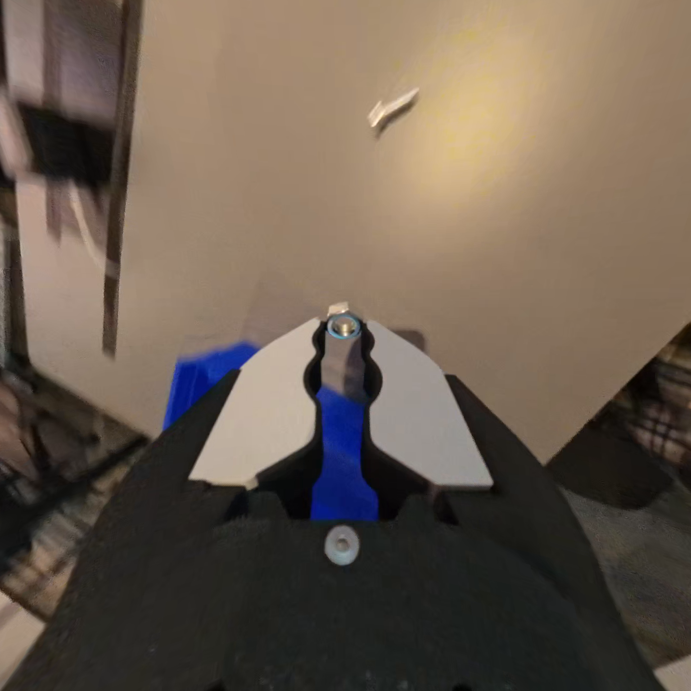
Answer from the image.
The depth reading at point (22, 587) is 311 cm.
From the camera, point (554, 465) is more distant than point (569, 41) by 16 cm.
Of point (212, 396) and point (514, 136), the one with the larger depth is point (514, 136).
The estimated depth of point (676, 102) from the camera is 21 cm.
